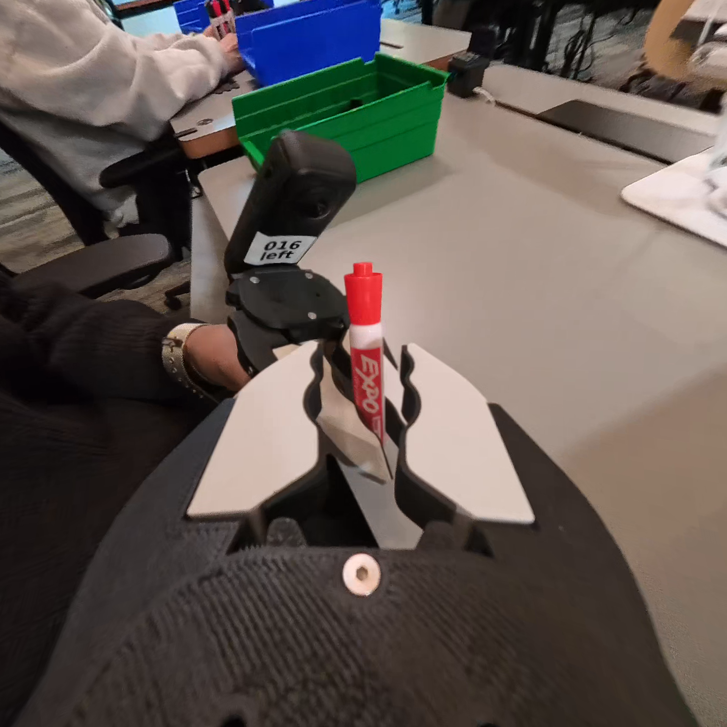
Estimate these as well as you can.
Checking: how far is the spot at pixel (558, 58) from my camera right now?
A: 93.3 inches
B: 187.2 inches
A
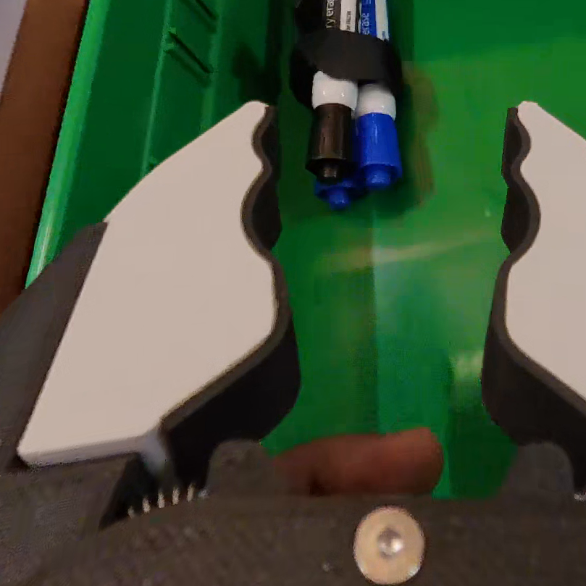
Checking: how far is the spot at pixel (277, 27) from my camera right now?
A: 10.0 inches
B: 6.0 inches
A
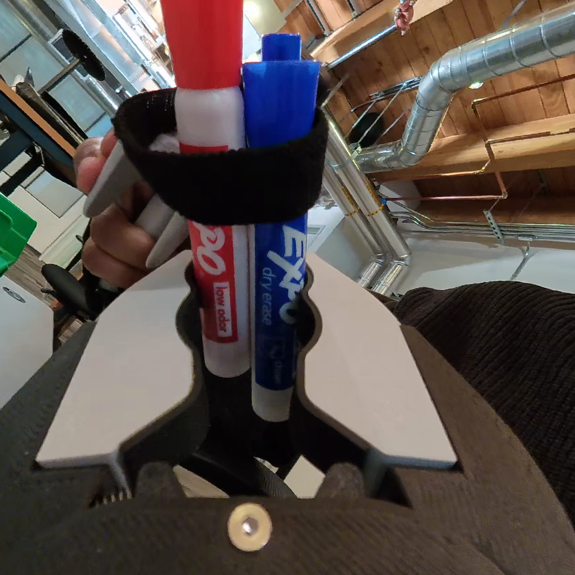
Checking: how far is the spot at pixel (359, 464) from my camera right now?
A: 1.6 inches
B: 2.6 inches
B
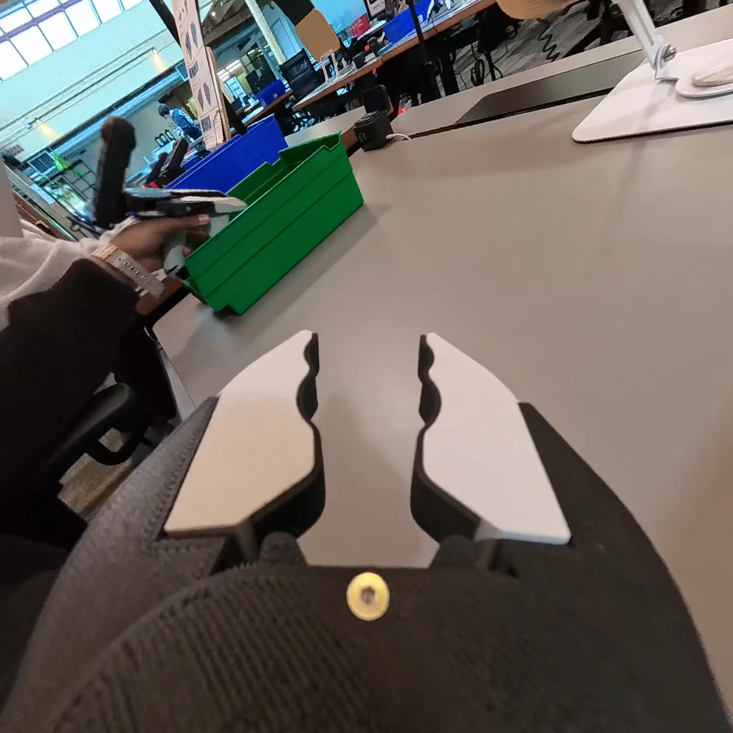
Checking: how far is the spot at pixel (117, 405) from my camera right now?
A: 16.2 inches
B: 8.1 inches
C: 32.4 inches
A
